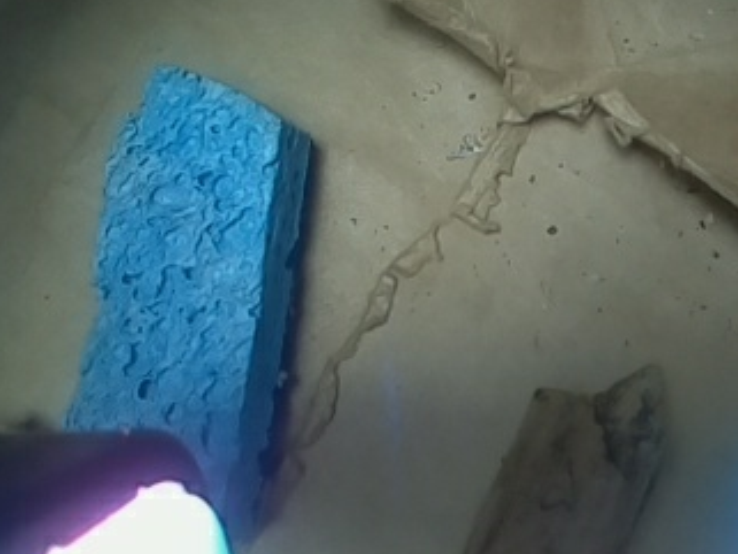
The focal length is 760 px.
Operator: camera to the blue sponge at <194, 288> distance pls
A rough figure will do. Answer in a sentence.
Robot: Seen from the camera, the blue sponge at <194, 288> lies at a depth of 12 centimeters.
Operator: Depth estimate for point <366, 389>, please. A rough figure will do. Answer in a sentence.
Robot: The distance between the lens and point <366, 389> is 14 centimeters.
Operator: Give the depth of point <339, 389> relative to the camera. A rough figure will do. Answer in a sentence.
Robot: The camera sees point <339, 389> at a depth of 14 centimeters.
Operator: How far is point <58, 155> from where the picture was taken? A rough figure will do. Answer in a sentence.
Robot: Point <58, 155> lies at roughly 14 centimeters from the camera.
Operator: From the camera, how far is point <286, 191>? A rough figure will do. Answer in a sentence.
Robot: The range from the camera to point <286, 191> is 12 centimeters.
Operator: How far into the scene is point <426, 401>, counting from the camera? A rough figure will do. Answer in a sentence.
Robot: From where the picture was taken, point <426, 401> is about 13 centimeters away.
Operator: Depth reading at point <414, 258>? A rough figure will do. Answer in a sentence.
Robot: From where the picture was taken, point <414, 258> is about 14 centimeters away.
